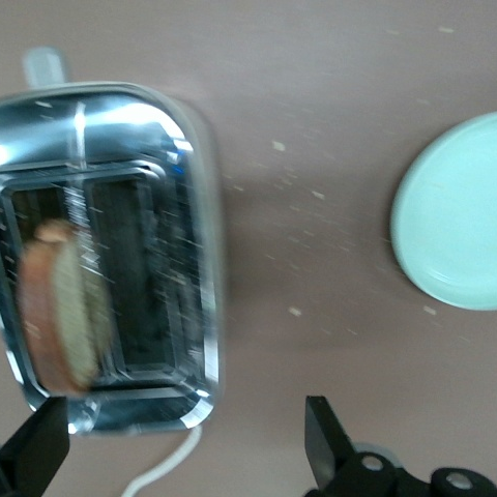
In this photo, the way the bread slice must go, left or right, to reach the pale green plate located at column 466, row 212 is right.
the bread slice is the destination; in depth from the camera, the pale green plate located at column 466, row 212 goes closer
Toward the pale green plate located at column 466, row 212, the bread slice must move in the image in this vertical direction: up.
